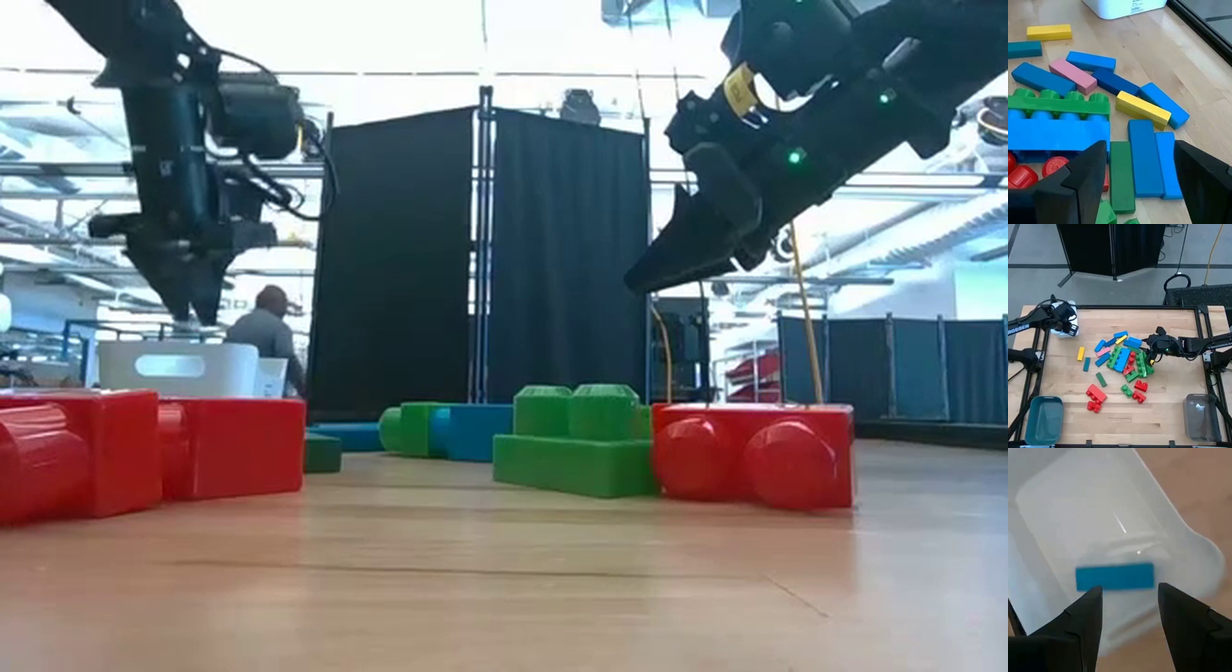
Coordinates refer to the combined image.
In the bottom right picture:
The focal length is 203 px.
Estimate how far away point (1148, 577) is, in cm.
18.9
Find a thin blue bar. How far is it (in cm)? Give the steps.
Pixel: (1116, 578)
Opposite edges: (1075, 578), (1153, 575)
Size in pixels = sqrt((1153 - 1075)^2 + (578 - 575)^2) = 78 px
Actual size: about 7.4 cm
Distance from the camera = focal length * actual size / size in pixels = 203 * 7.4 / 78 = 19.3 cm
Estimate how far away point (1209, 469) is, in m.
0.20
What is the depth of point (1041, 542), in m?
0.23
